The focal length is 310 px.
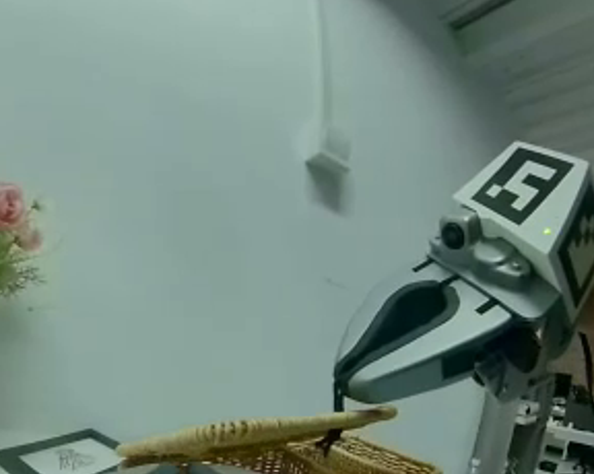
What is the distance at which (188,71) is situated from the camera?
554mm

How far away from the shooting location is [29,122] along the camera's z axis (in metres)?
0.356

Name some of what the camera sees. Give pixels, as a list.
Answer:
- lid (246,437)

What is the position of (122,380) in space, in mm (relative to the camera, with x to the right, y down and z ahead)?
(-242, 202, 363)

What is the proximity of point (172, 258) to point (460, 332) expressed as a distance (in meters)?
0.399

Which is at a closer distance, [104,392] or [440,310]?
[440,310]

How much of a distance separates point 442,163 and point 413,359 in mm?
1109

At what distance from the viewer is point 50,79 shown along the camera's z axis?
38.9cm

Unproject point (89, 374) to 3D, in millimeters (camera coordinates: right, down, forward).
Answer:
(-280, 185, 335)

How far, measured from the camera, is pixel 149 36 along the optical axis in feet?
1.707

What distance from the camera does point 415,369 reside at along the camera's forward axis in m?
0.171

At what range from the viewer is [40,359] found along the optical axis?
29.6cm

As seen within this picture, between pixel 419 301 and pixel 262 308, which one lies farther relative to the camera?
pixel 262 308

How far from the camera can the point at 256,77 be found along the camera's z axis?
65.5 cm

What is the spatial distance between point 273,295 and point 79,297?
33.3 centimetres

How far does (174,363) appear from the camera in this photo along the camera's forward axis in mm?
420

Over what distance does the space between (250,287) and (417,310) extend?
0.357 metres

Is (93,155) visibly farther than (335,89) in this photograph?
No
